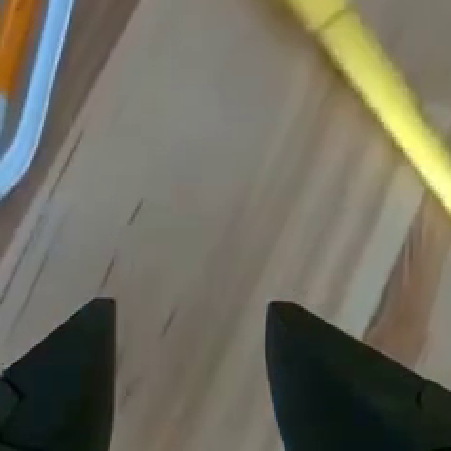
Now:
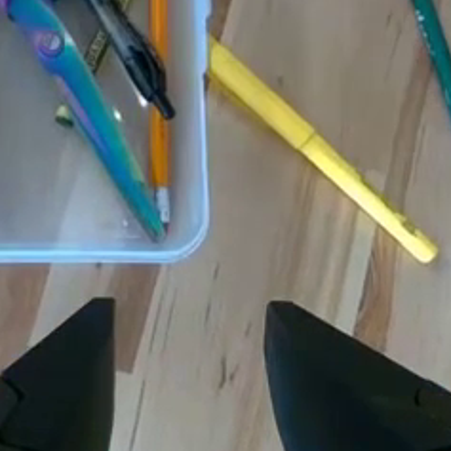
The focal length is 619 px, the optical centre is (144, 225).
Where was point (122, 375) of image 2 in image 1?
out of view
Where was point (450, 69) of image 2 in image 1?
out of view
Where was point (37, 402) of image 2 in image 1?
on the gripper
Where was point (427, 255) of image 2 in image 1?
out of view
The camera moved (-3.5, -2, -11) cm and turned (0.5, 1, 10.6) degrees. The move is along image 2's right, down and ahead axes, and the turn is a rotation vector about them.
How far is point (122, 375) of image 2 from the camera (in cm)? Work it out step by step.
Match in image 1: out of view, so can't triangulate
Depth by eye: about 25.2 cm
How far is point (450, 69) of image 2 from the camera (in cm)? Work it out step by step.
Match in image 1: out of view, so can't triangulate
Depth by eye: about 27.6 cm
